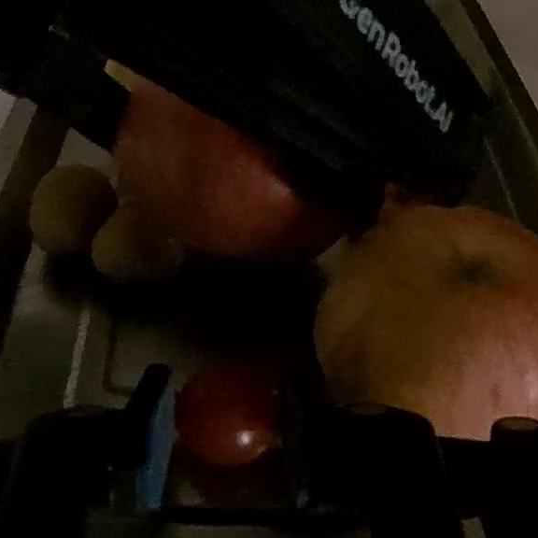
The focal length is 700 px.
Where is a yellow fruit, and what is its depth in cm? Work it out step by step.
Pixel: (72, 201)
Edges: (40, 246), (96, 169)
Size in pixels = √((96 - 40)² + (246 - 169)²) = 95 px
Physical size ≈ 2.9 cm
Distance = focal length · physical size / size in pixels = 700 · 2.9 / 95 = 21.4 cm
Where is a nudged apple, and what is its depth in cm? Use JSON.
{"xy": [451, 315], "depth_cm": 13.2}
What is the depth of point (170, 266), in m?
0.199
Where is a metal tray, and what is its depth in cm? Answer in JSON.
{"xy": [41, 335], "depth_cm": 19.3}
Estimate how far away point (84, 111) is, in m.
0.194
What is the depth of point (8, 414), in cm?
17.5
